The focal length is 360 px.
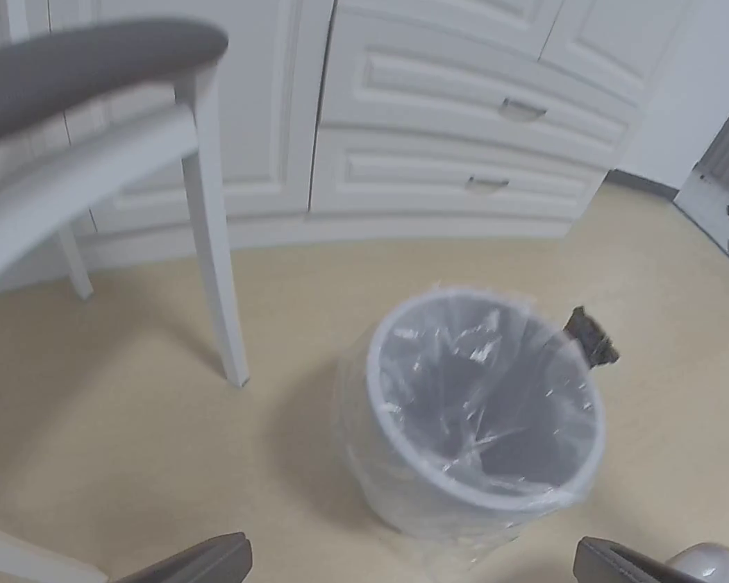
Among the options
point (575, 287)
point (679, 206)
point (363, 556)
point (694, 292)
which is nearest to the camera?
point (363, 556)

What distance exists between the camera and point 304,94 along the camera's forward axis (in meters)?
0.571

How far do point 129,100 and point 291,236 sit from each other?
396 millimetres

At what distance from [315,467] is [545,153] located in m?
0.818

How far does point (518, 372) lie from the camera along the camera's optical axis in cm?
35.8

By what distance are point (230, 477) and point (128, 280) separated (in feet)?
1.475

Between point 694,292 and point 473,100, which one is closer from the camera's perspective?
point 473,100

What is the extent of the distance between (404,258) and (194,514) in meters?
0.633

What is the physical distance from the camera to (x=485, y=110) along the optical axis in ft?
2.166

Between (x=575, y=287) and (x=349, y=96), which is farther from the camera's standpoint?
(x=575, y=287)

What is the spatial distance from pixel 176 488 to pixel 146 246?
47.0cm

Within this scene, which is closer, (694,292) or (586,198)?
(586,198)

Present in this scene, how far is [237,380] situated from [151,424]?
0.458ft

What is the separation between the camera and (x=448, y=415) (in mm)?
359

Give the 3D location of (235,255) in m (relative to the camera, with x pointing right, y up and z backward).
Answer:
(-0.266, 0.079, -0.739)

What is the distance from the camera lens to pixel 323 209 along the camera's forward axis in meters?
0.741

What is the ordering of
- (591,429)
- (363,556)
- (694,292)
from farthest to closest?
(694,292), (363,556), (591,429)

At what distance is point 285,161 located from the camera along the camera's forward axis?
643 millimetres

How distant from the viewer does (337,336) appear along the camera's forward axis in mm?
613

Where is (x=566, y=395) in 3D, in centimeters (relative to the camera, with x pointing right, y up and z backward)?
(20.5, -10.0, -31.9)

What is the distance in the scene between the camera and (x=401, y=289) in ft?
2.397

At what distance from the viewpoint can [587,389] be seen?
30.1 centimetres

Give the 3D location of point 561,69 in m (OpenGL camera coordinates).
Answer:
(0.381, 0.474, -0.632)
